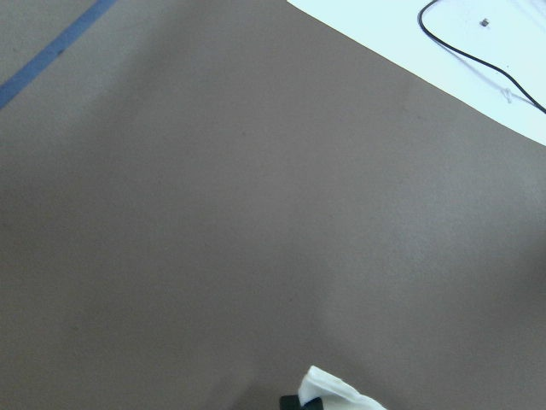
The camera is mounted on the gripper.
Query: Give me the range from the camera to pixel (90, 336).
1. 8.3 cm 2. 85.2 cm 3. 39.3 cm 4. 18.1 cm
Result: 4
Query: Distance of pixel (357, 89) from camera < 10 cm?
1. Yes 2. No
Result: 2
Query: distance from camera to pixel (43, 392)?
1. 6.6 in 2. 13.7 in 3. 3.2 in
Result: 1
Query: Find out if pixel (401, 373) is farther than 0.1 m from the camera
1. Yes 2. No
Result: 1
